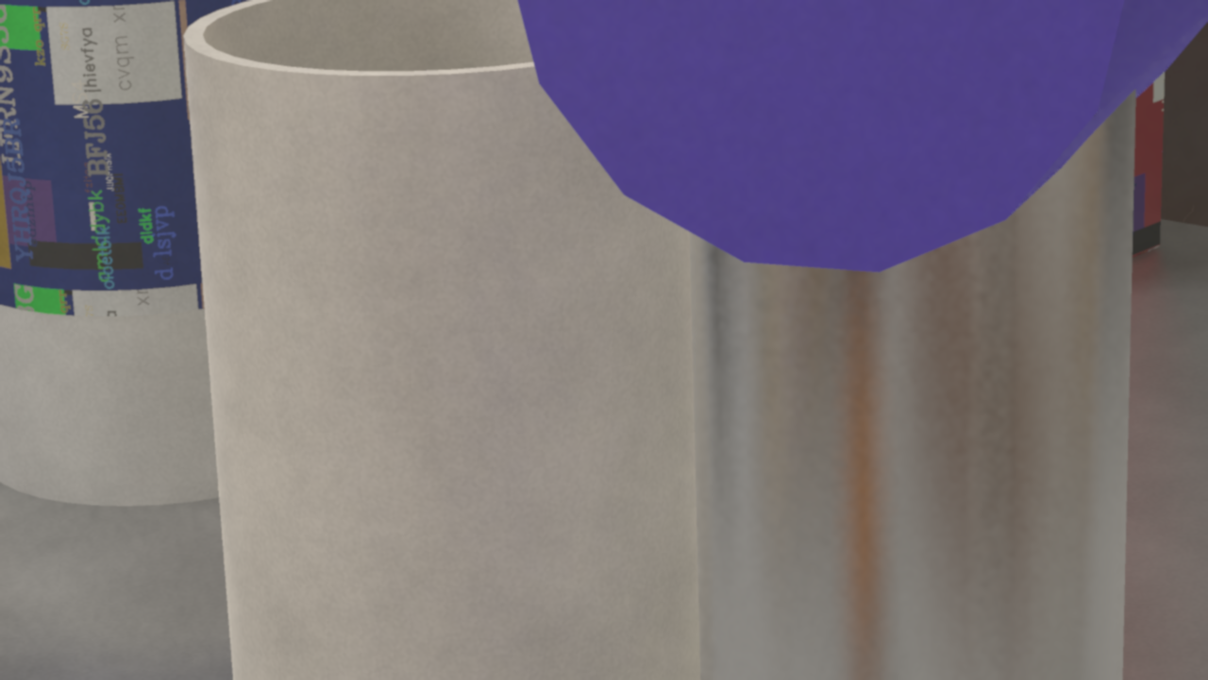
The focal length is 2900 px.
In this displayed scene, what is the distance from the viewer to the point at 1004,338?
30.3 centimetres

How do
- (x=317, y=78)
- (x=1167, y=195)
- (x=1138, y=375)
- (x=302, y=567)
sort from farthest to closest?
(x=1167, y=195) → (x=1138, y=375) → (x=302, y=567) → (x=317, y=78)

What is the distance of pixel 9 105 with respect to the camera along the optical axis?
1.856 feet

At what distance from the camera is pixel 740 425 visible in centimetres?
31.6

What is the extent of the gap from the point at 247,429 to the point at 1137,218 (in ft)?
1.10

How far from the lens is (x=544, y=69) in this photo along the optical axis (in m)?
0.30

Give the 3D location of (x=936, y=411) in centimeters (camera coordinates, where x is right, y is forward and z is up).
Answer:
(3.5, 30.5, -0.7)

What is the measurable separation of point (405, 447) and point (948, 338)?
157 mm

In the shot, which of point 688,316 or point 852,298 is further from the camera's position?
point 688,316

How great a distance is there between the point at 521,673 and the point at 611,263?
0.07 m

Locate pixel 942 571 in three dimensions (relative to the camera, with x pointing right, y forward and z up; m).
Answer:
(0.036, 0.310, -0.025)

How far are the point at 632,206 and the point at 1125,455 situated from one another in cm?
13.9

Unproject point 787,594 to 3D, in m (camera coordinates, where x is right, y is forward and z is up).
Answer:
(0.020, 0.316, -0.028)

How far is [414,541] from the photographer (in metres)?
0.45

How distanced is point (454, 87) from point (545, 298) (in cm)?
3.6

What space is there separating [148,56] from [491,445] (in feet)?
0.50

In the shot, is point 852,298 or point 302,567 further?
point 302,567

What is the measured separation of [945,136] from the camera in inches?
11.10

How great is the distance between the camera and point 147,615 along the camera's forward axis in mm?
530

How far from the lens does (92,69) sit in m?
0.56

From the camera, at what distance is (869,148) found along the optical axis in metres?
0.28

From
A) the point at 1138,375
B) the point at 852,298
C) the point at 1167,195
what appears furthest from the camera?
the point at 1167,195
